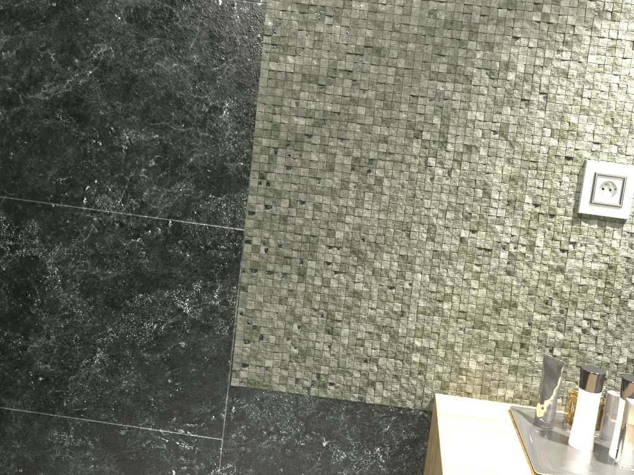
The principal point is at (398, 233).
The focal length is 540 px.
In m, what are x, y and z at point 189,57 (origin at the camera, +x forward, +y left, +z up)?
(1.32, 0.51, 0.43)

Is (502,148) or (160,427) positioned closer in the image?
(502,148)

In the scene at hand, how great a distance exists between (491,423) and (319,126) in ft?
2.65

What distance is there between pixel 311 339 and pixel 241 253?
0.91 feet

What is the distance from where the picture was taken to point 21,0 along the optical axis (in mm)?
1319

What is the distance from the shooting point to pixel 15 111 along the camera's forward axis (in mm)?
1343

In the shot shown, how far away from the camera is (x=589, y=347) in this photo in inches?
53.0

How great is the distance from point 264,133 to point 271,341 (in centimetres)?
52

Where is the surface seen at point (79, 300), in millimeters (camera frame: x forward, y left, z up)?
(1380, 813, -172)

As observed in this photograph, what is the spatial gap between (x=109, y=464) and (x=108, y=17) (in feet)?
3.73

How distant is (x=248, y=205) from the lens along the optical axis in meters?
1.34

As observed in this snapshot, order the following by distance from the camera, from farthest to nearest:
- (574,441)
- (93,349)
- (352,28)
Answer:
1. (93,349)
2. (352,28)
3. (574,441)

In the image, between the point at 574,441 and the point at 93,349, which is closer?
the point at 574,441

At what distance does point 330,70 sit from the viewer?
1.31 m

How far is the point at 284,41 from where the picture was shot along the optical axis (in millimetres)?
1304

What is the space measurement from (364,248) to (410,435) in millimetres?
496

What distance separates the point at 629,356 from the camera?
1342 mm

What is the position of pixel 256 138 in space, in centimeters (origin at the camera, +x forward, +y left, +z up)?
(133, 35, 23)

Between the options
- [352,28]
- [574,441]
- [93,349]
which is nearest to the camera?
[574,441]

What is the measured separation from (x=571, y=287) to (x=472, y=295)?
0.24m

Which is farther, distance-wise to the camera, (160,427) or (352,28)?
(160,427)

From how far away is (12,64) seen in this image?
1.33m

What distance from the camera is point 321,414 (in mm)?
1386
